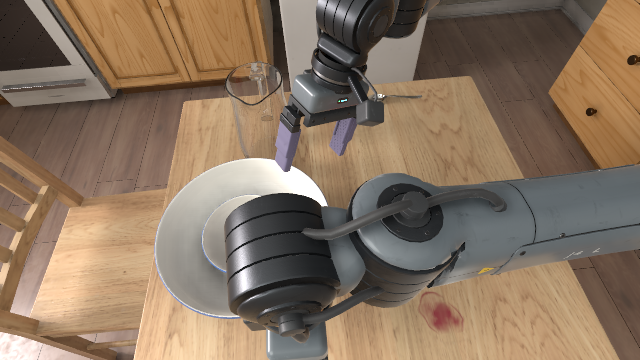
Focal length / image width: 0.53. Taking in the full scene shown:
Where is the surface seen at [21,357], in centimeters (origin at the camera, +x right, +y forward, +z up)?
(-107.7, 125.2, -64.0)

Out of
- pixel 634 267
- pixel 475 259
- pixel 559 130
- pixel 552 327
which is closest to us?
pixel 475 259

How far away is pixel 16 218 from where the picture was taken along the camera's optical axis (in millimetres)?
884

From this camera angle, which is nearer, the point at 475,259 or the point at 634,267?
the point at 475,259

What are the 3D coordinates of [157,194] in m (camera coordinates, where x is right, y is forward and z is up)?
(-0.509, 1.086, -0.045)

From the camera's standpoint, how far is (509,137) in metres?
1.757

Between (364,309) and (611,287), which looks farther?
(611,287)

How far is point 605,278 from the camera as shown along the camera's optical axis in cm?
133.7

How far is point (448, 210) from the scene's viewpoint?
218 millimetres

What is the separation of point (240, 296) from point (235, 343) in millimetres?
428

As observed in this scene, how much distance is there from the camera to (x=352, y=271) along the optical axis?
0.209 meters

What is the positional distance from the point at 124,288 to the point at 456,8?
2476mm

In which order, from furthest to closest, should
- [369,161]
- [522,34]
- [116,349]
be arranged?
1. [522,34]
2. [116,349]
3. [369,161]

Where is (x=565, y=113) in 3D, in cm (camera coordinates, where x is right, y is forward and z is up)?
(117.3, 165.9, 31.8)

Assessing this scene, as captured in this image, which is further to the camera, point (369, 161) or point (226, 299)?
point (369, 161)

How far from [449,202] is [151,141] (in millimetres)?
1891

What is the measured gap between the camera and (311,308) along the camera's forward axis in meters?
0.204

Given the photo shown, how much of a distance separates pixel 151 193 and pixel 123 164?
81.3 cm

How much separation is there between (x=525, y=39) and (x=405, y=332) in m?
2.329

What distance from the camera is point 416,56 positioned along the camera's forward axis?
1797mm

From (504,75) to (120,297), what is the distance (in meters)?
2.156

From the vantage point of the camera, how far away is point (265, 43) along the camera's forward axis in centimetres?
178.6

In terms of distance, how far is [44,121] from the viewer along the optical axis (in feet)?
6.387
